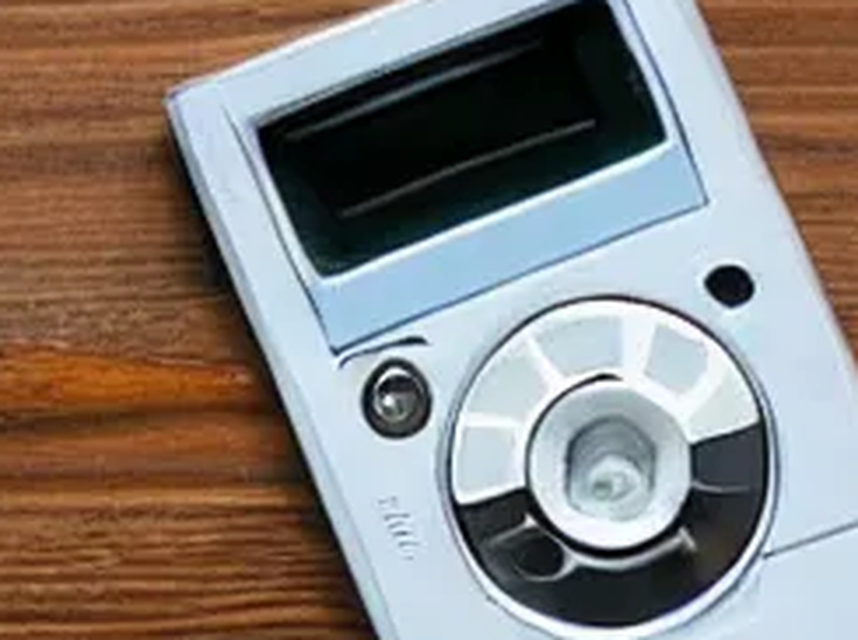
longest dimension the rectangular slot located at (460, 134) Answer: Probably 4 cm.
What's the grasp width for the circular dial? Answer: About 4 cm across.
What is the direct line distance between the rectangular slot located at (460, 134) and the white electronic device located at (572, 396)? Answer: About 3 cm apart.
